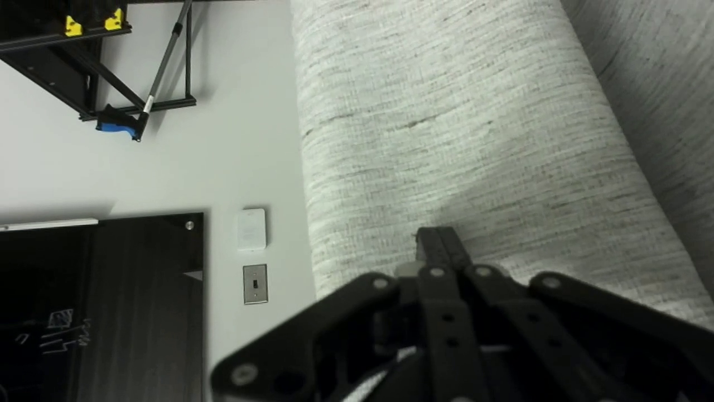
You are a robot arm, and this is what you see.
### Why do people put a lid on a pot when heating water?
A lid keeps the heat in, so the water boils sooner.

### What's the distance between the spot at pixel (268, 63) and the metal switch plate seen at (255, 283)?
2.6 feet

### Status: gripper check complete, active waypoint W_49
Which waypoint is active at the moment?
The active waypoint is W_49.

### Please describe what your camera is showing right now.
A black gripper is in front of a light-grey woven fabric surface, with a pale wall, a switch plate, a dark board with chalk-like marks and a black metal frame to the left.

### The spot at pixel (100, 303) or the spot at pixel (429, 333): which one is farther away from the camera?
the spot at pixel (100, 303)

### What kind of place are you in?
You are indoors, in a room with a pale wall.

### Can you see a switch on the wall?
Yes, there is one.

